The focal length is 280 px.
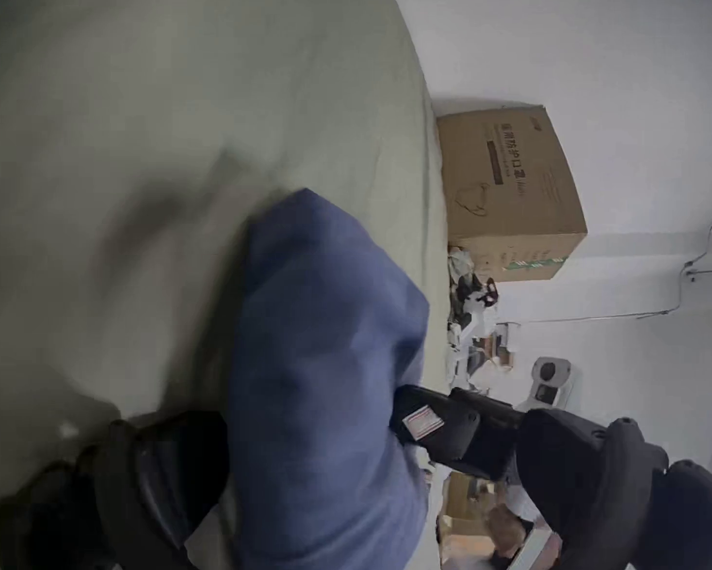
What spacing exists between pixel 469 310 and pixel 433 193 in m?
0.44

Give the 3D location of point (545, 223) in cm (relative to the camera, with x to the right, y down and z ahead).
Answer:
(60.1, -20.0, 72.7)

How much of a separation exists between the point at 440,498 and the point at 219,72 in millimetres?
1188

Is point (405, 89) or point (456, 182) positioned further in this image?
point (456, 182)

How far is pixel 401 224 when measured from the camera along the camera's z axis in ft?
0.94

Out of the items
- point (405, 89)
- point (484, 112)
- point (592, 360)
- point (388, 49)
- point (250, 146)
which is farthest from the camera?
point (592, 360)

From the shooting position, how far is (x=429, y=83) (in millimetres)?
841

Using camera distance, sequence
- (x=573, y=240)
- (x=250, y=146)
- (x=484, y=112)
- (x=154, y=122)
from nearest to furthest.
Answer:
1. (x=154, y=122)
2. (x=250, y=146)
3. (x=573, y=240)
4. (x=484, y=112)

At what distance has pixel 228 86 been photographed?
0.249 feet

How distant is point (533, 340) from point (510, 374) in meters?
0.49

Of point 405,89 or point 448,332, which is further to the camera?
point 448,332

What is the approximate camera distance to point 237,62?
0.08 meters

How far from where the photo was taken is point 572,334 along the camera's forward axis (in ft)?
8.50

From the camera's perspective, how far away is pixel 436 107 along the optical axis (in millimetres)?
953

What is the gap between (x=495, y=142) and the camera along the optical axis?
0.87 m

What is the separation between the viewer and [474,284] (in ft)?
2.96

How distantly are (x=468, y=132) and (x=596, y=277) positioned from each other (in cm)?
269.7

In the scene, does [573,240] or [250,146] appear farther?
[573,240]

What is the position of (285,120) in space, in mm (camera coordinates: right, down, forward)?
(-33, -74, 109)

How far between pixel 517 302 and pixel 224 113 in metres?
3.33

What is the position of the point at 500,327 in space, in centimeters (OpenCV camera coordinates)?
(158.7, 46.9, 273.5)

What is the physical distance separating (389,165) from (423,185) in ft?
0.70

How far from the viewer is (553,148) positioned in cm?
76.8
